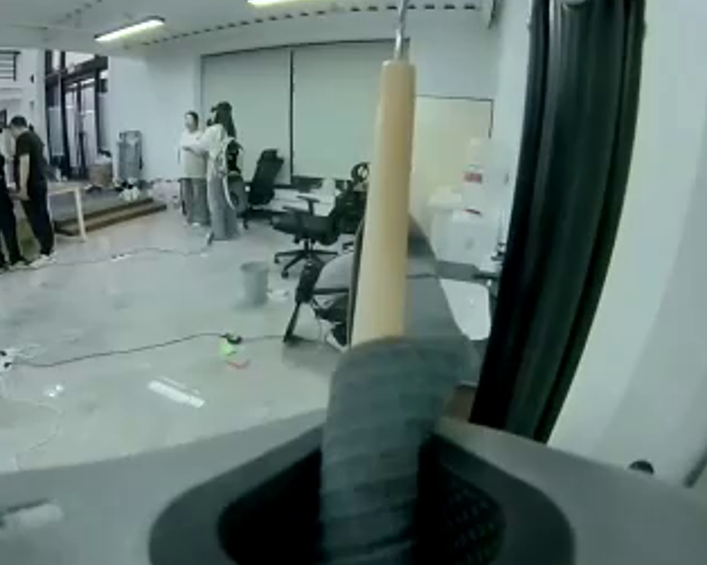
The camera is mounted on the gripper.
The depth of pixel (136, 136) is 5037 mm.
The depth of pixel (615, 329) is 427 mm.
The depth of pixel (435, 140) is 3327 mm.
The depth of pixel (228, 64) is 4310 mm.
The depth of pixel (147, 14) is 3124 mm.
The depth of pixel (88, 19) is 2873 mm.
